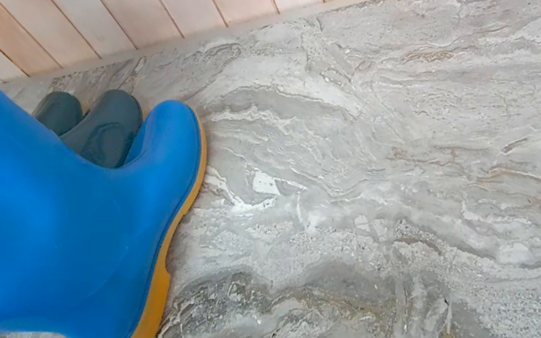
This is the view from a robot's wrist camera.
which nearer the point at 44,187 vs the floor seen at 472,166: The point at 44,187
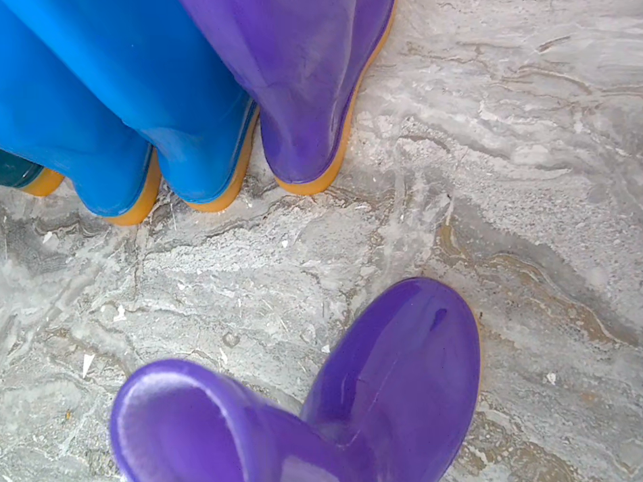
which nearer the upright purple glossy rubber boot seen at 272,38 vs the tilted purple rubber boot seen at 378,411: The upright purple glossy rubber boot
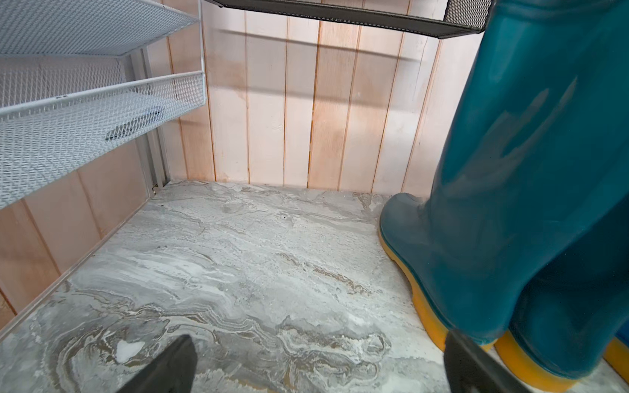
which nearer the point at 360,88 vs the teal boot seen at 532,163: The teal boot seen at 532,163
